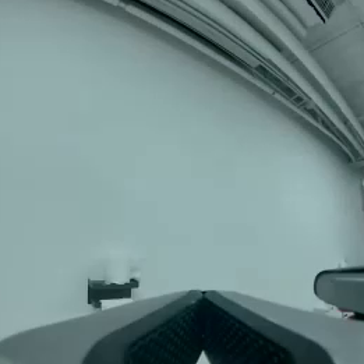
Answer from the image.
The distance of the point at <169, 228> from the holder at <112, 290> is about 35.5 cm.
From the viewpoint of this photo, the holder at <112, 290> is 74.1 cm away.
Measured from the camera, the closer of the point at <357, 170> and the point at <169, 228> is the point at <169, 228>.
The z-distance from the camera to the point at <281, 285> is 125.8 cm.
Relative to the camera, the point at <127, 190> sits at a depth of 87.0 cm.
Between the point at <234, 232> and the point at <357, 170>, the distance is 354.2 cm.
